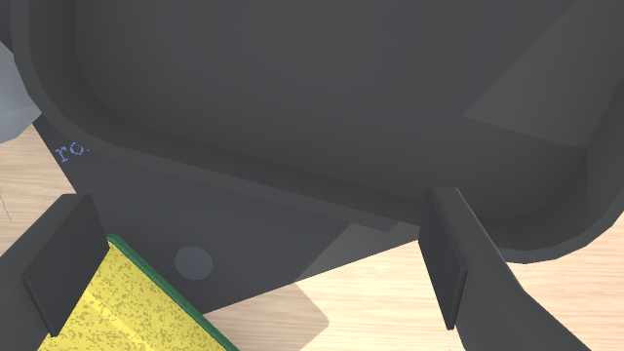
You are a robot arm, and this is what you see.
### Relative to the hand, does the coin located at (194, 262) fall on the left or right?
left

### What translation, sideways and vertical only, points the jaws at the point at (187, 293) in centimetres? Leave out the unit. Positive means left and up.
(5.0, -10.2)

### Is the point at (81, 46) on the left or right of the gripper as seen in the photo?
left

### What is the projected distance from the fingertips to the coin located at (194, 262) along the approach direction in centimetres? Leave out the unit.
7.5

